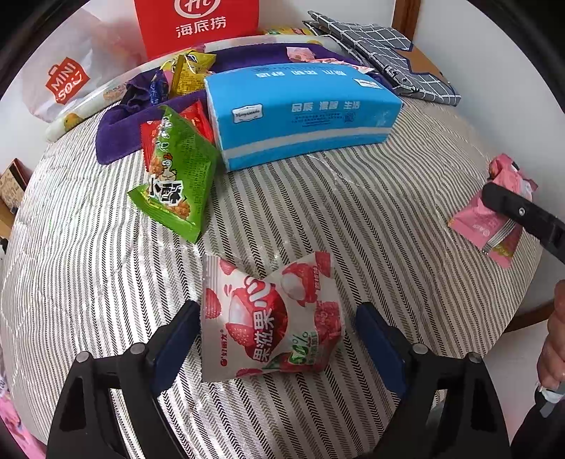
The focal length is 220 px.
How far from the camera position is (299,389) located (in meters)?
0.098

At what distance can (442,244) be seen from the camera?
0.452 ft

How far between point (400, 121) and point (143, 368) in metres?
0.325

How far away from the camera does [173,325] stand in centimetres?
8.4

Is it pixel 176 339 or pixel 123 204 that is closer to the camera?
pixel 176 339

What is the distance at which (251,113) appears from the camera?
11.5 centimetres

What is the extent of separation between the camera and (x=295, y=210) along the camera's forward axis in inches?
5.69

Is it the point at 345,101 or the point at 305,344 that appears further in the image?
the point at 345,101

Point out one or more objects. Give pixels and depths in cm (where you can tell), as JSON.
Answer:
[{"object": "striped bedspread", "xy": [388, 219], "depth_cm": 14.5}, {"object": "red paper bag", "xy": [198, 25]}, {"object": "lychee snack bag", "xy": [268, 317], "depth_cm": 9.2}, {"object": "long blue tissue pack", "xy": [303, 113], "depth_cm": 12.7}, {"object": "green snack bag", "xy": [176, 180], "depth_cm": 12.3}, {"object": "purple cloth", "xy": [117, 141], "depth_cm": 15.7}]

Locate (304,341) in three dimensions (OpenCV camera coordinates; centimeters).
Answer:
(1.2, 4.4, 9.3)

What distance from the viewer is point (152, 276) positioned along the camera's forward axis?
12.2cm

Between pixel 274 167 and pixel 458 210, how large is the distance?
179mm

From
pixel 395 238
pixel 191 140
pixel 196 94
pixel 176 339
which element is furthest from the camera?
pixel 196 94

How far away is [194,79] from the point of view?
0.563 feet

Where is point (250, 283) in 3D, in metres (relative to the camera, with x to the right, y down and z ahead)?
(-0.013, 0.018, 0.101)

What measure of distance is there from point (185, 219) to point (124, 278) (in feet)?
0.201

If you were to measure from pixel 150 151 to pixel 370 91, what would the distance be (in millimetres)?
195

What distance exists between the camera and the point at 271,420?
90 mm
